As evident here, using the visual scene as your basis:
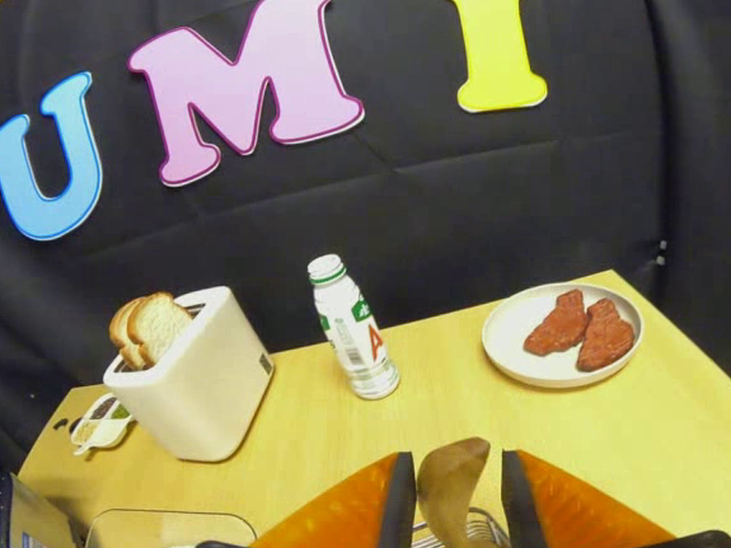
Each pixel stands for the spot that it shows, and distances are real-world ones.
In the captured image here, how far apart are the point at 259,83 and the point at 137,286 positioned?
1.491 feet

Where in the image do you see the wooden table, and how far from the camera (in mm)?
(716,469), 198 mm

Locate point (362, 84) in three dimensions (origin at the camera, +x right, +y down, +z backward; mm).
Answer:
(-18, -334, -578)

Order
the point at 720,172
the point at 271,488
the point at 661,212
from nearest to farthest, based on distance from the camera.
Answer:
the point at 271,488 → the point at 720,172 → the point at 661,212

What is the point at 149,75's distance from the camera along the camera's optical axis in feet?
1.78

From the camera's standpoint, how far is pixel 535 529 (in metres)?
0.08

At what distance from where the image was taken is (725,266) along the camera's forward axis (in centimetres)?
55.5

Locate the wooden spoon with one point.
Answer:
(454, 491)

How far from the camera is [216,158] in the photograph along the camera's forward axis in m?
0.61

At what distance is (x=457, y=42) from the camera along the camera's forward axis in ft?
1.81

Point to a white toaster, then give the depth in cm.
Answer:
(195, 383), 41.4 cm

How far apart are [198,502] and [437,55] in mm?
773

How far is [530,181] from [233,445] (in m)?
0.64

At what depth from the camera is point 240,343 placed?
53.1 centimetres

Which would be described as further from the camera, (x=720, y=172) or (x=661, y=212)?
(x=661, y=212)

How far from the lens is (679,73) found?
0.51 metres

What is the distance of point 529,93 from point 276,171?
442 millimetres

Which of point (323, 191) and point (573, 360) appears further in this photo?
point (323, 191)

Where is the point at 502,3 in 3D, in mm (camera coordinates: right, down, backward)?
(198, -525, -518)

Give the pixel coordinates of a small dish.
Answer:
(99, 425)

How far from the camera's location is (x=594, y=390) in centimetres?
34.8

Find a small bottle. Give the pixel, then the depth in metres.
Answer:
(352,329), 0.432 metres
